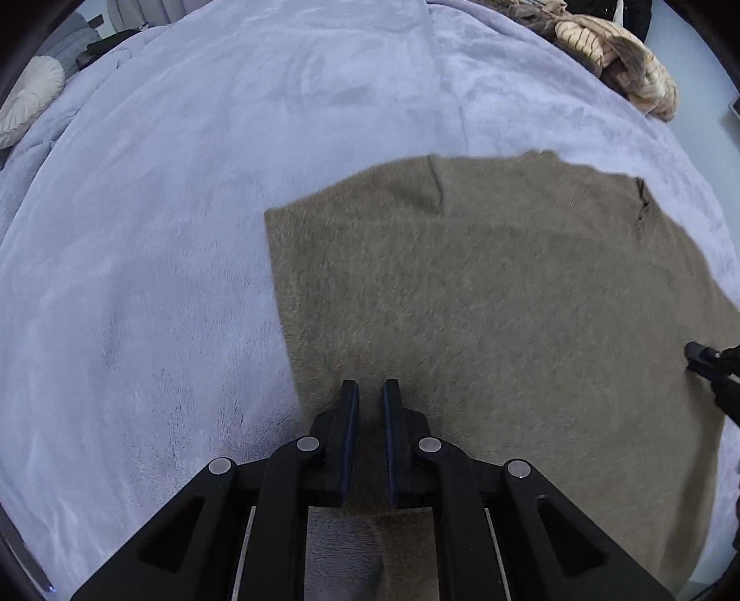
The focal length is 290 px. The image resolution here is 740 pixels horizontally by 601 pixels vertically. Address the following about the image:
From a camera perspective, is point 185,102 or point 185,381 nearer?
point 185,381

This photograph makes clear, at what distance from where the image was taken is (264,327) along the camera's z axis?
0.122m

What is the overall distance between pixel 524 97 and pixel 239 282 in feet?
0.962

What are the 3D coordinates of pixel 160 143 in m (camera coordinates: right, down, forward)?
(-0.154, -0.119, 0.146)

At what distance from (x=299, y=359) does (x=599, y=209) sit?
0.735 feet

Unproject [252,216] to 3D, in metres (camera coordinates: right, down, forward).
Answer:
(-0.062, -0.045, 0.139)

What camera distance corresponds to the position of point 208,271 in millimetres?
127

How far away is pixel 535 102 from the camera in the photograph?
0.195 metres

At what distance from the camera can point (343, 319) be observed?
124 millimetres

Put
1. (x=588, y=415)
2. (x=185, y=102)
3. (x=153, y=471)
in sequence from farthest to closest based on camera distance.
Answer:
(x=185, y=102) > (x=588, y=415) > (x=153, y=471)

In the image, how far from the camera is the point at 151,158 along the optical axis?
0.464 ft

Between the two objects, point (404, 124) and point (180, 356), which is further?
point (404, 124)

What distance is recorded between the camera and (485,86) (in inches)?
7.96

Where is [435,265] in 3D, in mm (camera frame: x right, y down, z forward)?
(32, -17, 135)

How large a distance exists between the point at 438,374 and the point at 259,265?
9.7 centimetres

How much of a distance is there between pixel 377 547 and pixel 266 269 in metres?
0.141

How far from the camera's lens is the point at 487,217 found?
14.7 cm

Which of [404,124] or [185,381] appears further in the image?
[404,124]

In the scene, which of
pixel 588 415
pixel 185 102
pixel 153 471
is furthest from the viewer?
pixel 185 102

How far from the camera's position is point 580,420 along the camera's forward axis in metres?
0.115

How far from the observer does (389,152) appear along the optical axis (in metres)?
0.163

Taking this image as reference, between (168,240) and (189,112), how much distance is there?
0.123m

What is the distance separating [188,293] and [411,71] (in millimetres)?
255
